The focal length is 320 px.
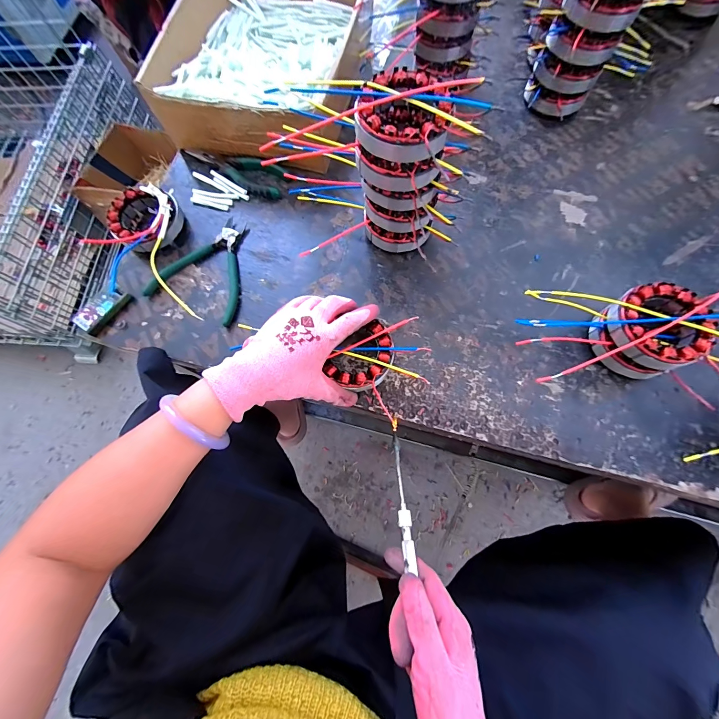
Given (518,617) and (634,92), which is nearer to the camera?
(518,617)

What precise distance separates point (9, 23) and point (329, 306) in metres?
1.440

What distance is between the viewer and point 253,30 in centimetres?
51.4

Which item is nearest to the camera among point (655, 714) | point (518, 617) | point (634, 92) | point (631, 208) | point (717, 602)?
point (655, 714)

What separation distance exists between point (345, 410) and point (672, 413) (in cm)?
55.4

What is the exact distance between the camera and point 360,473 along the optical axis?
33.86 inches

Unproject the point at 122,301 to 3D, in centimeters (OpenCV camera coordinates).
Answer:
(-29.4, -7.3, 39.9)

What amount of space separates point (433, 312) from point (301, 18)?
0.531 meters

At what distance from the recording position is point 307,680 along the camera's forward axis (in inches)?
12.28

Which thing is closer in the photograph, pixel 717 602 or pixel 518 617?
pixel 518 617

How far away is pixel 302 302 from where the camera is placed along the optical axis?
1.089 feet

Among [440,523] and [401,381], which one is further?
[440,523]

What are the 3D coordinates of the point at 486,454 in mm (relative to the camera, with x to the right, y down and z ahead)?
(284, 213, 718)

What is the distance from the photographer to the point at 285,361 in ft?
0.937

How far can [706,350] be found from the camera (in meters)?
0.302

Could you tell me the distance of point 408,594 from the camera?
26.7cm

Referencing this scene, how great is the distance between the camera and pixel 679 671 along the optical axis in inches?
10.80

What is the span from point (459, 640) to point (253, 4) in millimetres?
868

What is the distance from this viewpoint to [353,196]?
455 mm

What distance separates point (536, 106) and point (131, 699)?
2.847 ft

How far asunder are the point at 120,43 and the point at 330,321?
101.0 cm

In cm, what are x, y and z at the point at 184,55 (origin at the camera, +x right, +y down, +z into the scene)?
(-24.5, -42.5, 44.8)

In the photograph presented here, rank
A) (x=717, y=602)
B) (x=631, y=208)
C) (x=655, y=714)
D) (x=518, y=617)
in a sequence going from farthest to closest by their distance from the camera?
1. (x=717, y=602)
2. (x=631, y=208)
3. (x=518, y=617)
4. (x=655, y=714)
